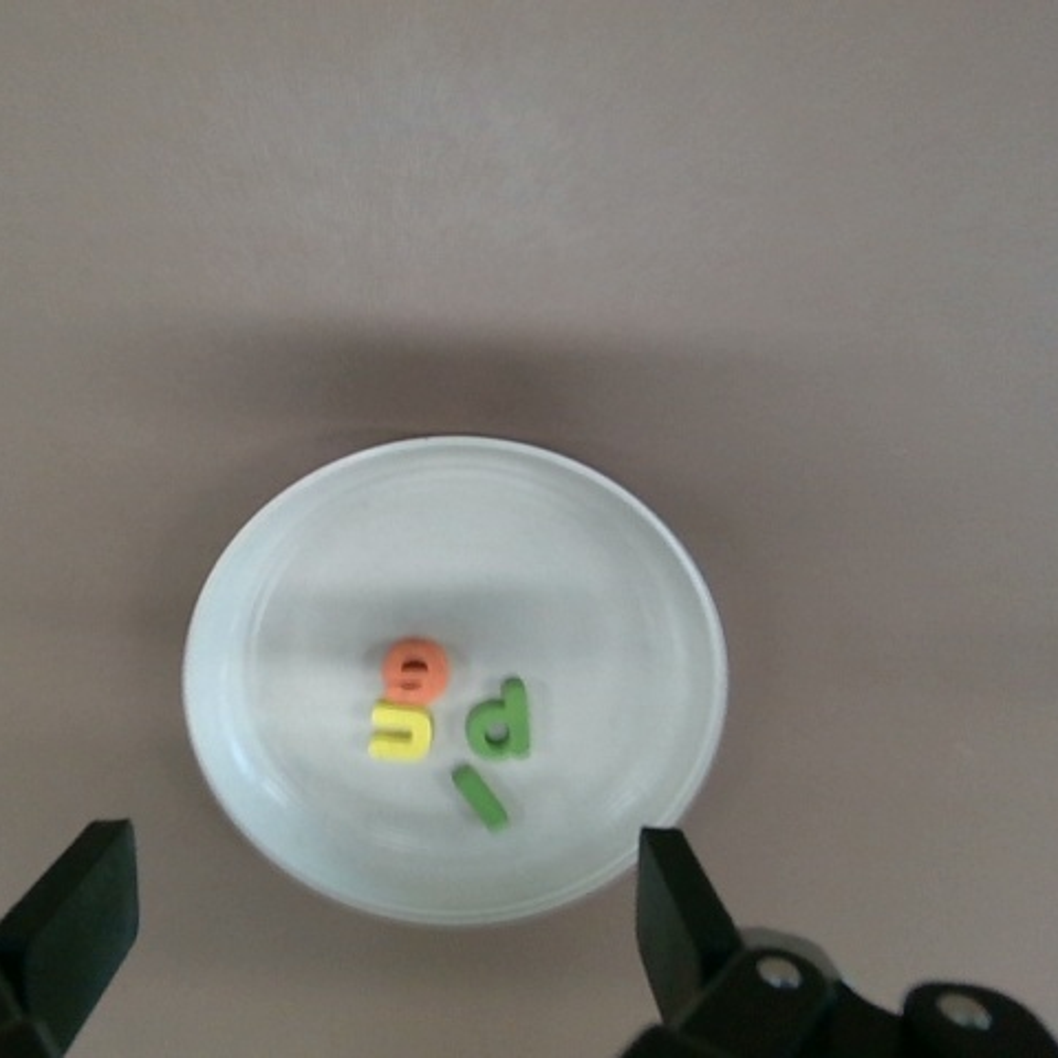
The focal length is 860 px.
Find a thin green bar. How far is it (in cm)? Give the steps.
Location: (477, 799)
Opposite edges: (456, 766), (503, 828)
Size in pixels = √((503 - 456)² + (828 - 766)²) = 78 px
Actual size ≈ 3.3 cm
Depth = focal length × actual size / size in pixels = 860 × 3.3 / 78 = 36.4 cm
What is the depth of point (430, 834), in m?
0.35
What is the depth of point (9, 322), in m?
0.30
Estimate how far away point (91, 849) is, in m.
0.14
